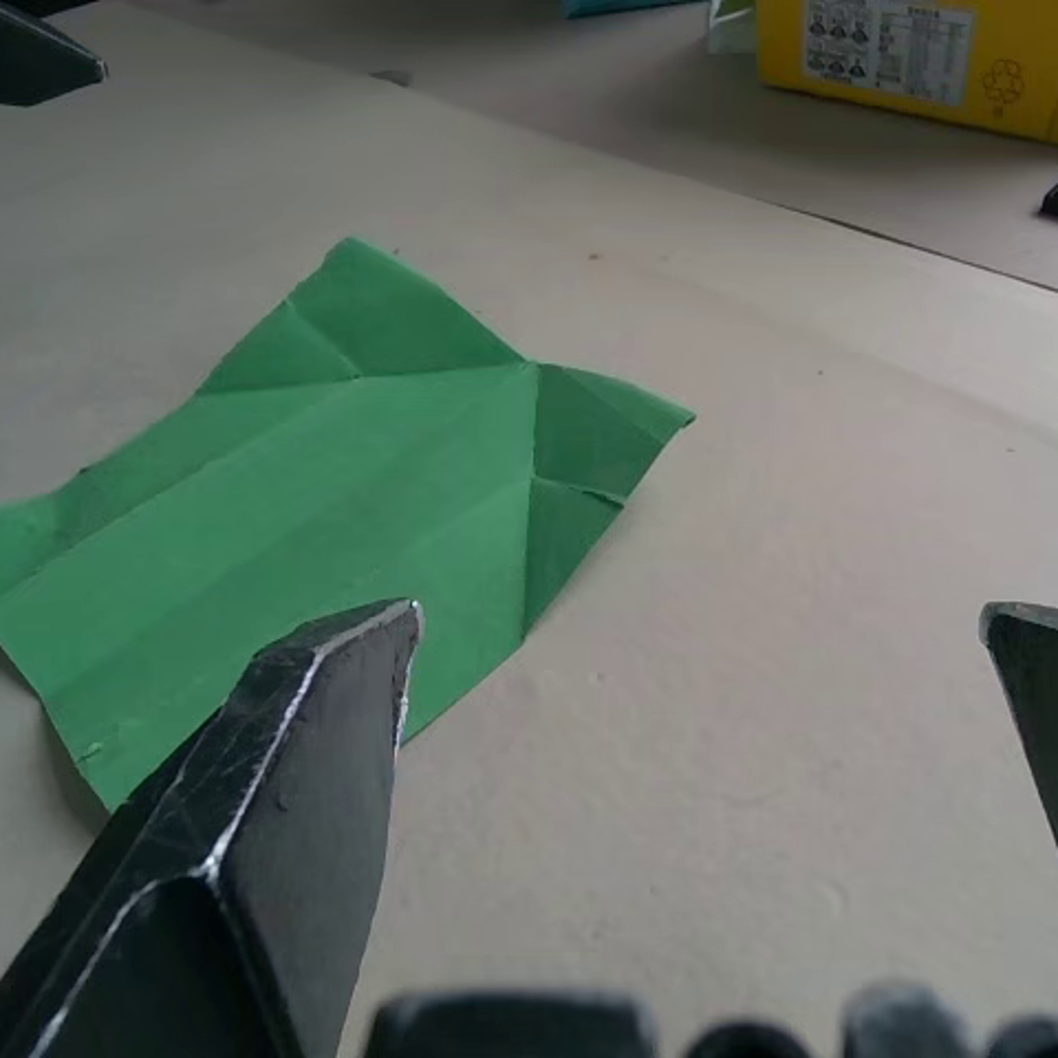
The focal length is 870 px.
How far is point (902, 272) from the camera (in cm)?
26.2
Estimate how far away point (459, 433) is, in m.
0.236
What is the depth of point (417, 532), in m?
0.211
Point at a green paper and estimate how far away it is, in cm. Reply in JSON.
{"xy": [373, 450], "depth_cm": 23.4}
